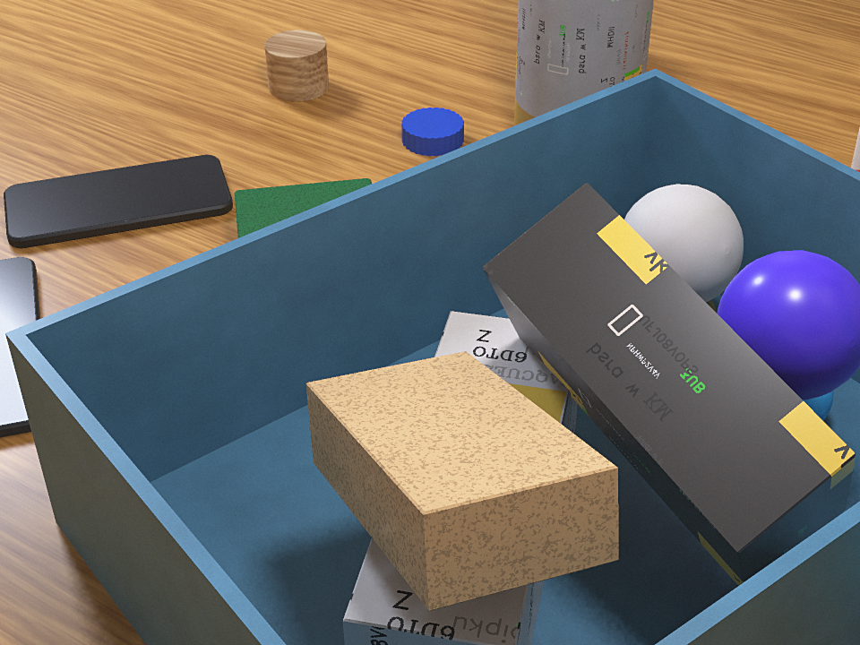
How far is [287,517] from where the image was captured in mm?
643

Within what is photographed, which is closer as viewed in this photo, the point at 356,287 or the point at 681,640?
the point at 681,640

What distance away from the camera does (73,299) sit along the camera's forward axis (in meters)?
0.789

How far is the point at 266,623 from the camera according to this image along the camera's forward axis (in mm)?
445

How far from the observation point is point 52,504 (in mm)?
635

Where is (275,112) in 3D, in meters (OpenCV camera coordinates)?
(-0.115, -0.156, 0.968)

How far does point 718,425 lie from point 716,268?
0.587 feet

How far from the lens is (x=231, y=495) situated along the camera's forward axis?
655mm

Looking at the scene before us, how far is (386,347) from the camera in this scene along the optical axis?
0.725 meters

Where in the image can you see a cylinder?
[296, 65]

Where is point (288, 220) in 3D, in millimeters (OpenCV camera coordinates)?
(-69, -50, 639)

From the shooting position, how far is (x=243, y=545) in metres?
0.629

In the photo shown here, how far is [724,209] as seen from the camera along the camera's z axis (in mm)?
684

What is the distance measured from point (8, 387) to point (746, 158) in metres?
0.424

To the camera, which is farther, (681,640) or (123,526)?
(123,526)

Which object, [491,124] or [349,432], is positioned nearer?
[349,432]

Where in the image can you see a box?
[462,477]

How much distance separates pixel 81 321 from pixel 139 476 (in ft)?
0.369

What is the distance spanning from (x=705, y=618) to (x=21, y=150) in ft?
2.154
